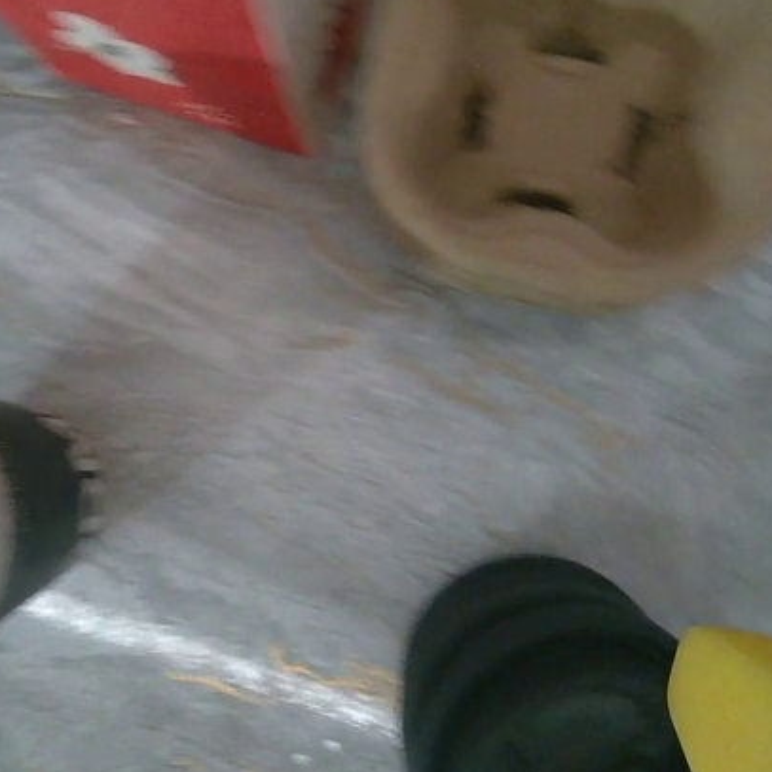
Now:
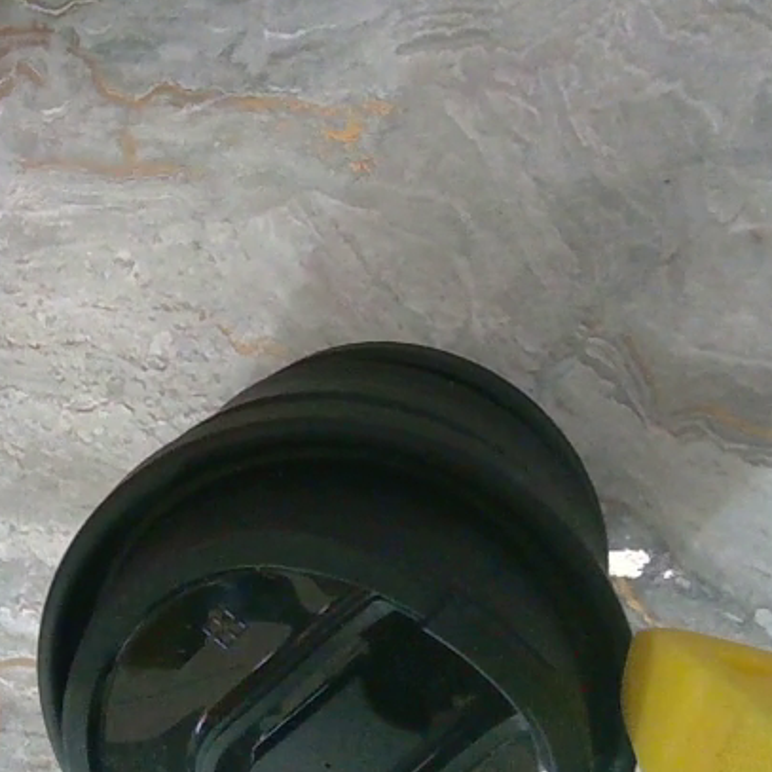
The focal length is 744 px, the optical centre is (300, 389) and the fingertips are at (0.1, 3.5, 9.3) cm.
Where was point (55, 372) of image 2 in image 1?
[345, 494]
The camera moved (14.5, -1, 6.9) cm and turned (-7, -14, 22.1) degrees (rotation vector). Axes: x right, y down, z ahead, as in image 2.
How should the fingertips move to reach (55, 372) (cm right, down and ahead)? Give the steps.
Same point in image 1: (345, 494)
Lens distortion: small
With the camera's turn undone = (345, 494) rotated by (7, 14, -22.1) degrees = (549, 346)
Parallax in x = 549 − 55 = 494 px
Pixels from centre = 549 − 300 = 249 px
Depth = (focal length × move right − pixels from centre × move ahead) ÷ parallax = (744 × 14.5 − 249 × 6.9) ÷ 494 = (10788 − 1718.1) ÷ 494 = 9069.9 ÷ 494 = 18.4 cm
Right of the camera = (x − centre x) × depth ÷ focal length = (55 − 300) × 18.4 ÷ 744 = -6.1 cm
Down from the camera = (y − centre y) × depth ÷ focal length = (372 − 389) × 18.4 ÷ 744 = -0.4 cm
Offset = (right, down, depth) − fingertips = (-6.1, -0.4, 18.4) − (0.1, 3.5, 9.3) = (-6.2, -3.9, 9.1) cm
Would closing now pinch that exact spot? no
